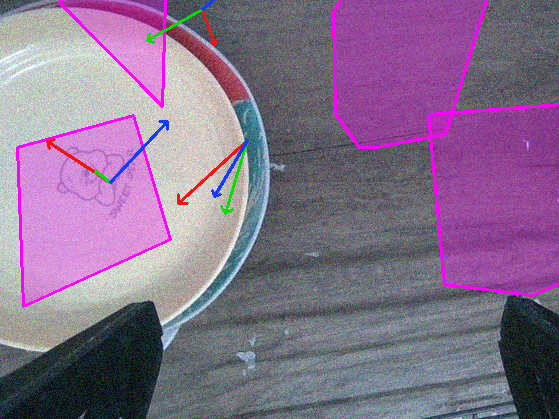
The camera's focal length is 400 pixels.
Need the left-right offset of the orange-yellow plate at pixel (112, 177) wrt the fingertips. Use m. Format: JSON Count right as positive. {"right_m": -0.138}
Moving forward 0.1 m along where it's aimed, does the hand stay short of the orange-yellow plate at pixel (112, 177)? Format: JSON {"answer": true}
